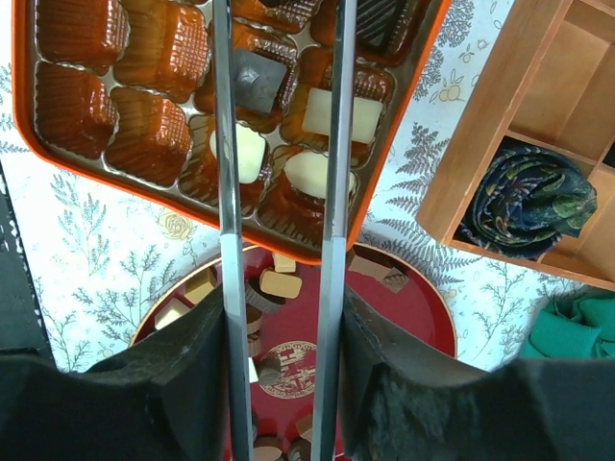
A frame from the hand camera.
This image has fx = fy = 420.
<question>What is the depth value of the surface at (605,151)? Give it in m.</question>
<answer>0.303</answer>
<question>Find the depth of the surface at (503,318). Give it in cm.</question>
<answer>41.9</answer>
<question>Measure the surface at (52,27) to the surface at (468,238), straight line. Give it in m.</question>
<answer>0.291</answer>
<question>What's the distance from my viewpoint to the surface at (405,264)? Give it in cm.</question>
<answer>33.6</answer>
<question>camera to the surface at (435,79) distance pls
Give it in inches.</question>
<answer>12.1</answer>
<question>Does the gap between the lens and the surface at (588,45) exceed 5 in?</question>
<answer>Yes.</answer>
